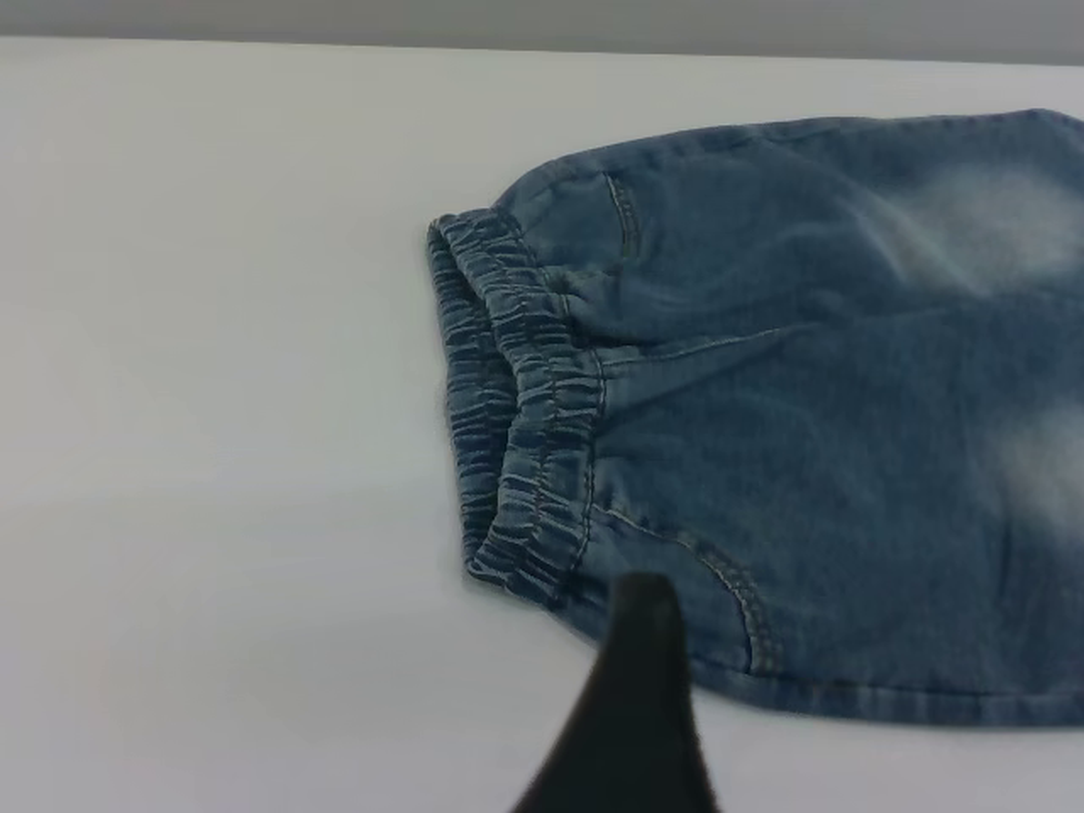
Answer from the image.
A grasp on the waistband at <517, 425> requires a jaw opening of about 7.7 cm.
The waistband at <517, 425> appears at a camera distance of 49.5 cm.
